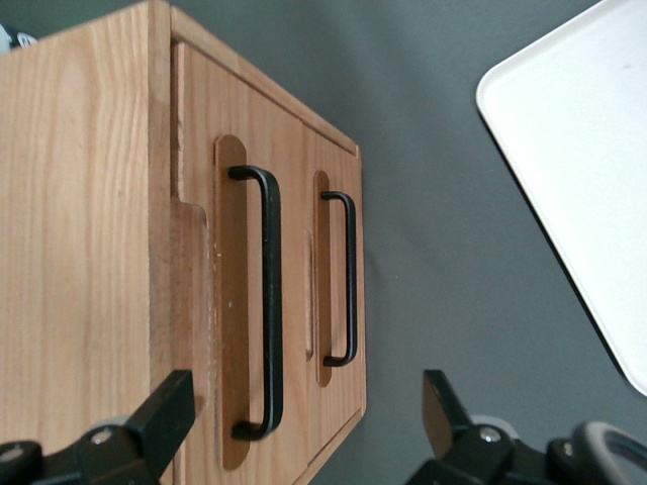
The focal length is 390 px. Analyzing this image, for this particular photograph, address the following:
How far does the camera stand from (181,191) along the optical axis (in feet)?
0.673

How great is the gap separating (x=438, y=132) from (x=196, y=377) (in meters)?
0.377

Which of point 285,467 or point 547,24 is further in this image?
point 547,24

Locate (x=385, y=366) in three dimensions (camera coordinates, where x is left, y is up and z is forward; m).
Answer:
(-0.072, -0.154, 0.486)

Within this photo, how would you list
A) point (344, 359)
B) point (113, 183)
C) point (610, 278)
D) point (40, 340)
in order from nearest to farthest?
1. point (113, 183)
2. point (40, 340)
3. point (344, 359)
4. point (610, 278)

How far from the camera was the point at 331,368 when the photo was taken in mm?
380

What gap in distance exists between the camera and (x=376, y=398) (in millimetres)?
491

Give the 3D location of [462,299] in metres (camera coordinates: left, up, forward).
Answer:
(-0.155, -0.065, 0.447)

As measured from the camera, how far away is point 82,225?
8.08 inches

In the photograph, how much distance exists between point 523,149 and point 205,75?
0.342 meters

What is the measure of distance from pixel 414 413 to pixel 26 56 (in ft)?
1.609

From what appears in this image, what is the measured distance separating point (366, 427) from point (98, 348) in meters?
0.389

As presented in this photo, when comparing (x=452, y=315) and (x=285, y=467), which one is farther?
(x=452, y=315)

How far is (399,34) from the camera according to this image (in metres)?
0.474

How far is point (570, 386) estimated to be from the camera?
1.317 feet

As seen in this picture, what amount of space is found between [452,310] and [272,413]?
0.943 ft

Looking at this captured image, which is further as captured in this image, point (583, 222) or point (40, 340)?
point (583, 222)

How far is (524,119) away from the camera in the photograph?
0.418 meters

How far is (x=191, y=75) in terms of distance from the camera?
0.214 meters

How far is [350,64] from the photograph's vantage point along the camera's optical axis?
0.502 meters

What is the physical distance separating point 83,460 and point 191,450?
5.10 inches

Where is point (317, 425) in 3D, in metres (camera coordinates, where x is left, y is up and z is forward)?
(0.009, -0.165, 0.349)

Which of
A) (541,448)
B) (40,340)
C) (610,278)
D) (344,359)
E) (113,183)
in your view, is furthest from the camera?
(541,448)
